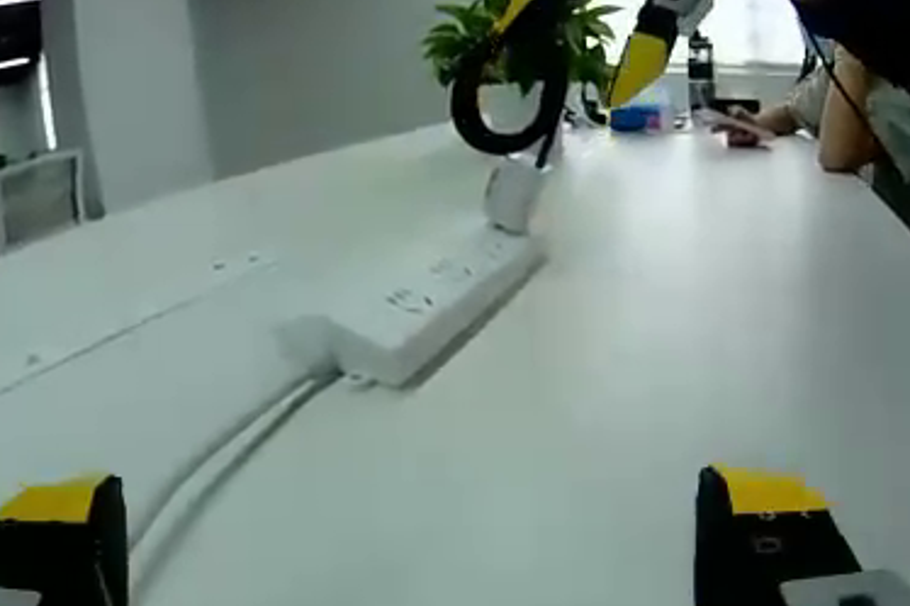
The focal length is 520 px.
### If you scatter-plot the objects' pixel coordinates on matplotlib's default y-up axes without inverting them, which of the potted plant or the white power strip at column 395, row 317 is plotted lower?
the potted plant

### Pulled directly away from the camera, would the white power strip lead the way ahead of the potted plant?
no

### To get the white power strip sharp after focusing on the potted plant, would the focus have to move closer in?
yes

